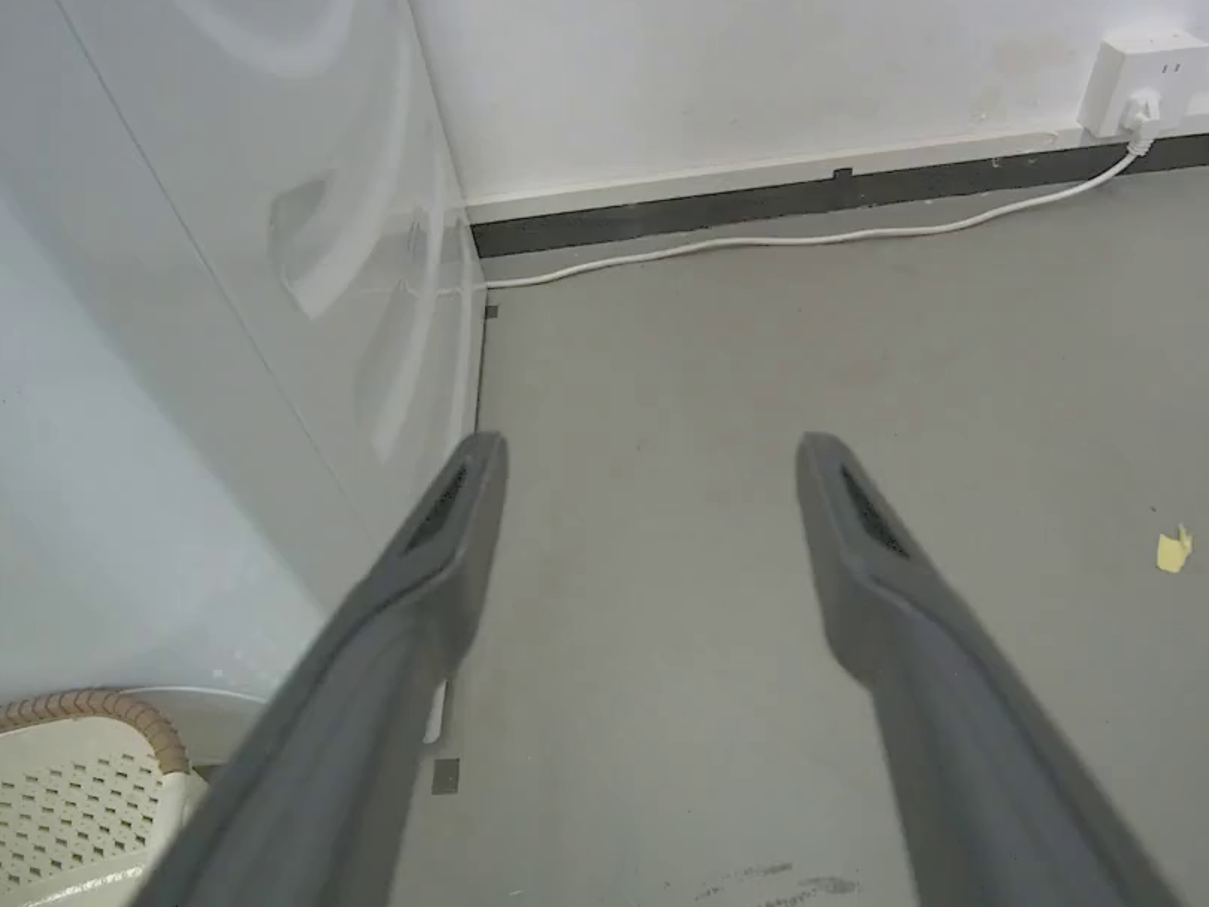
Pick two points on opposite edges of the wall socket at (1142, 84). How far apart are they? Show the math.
Physical size ≈ 11.7 cm
Endpoints: (1087, 87), (1203, 81)
Size in pixels = √((1203 − 1087)² + (87 − 81)²) = 116 px
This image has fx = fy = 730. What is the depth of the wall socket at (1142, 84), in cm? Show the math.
Distance from the camera = focal length × physical size / size in pixels = 730 × 11.7 / 116 = 73.6 cm
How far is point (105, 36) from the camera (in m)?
0.205
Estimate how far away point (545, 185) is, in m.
0.752
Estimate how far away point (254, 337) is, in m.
0.274
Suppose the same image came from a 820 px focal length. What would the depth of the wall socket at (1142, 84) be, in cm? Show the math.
Distance from the camera = focal length × physical size / size in pixels = 820 × 11.7 / 116 = 82.7 cm
